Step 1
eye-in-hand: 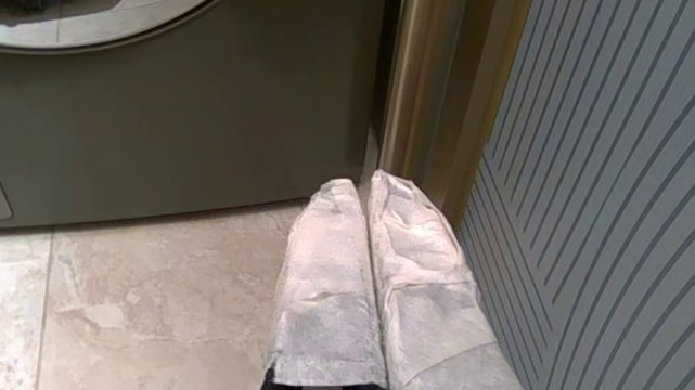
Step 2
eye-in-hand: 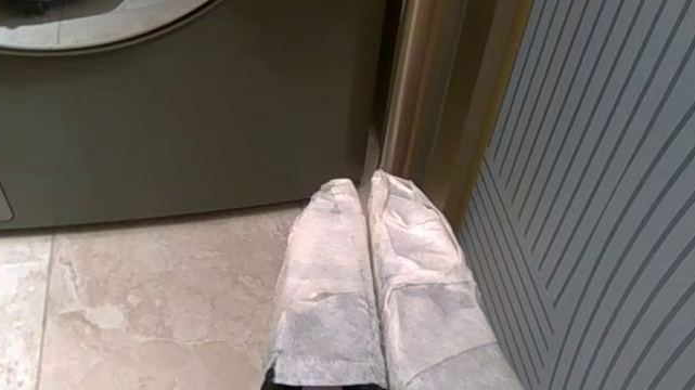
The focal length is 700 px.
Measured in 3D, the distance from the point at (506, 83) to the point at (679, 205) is 16 cm.
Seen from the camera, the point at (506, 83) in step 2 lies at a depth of 39 cm.
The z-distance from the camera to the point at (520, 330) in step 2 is 39 cm.
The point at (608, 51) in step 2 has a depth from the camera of 28 cm.
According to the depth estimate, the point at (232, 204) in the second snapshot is 93 cm from the camera.
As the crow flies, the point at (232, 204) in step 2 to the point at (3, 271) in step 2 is 31 cm.
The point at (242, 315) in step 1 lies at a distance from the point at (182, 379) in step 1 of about 11 cm.
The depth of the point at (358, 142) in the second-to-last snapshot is 91 cm.
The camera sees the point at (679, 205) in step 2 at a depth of 24 cm.
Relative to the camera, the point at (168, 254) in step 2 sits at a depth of 91 cm.
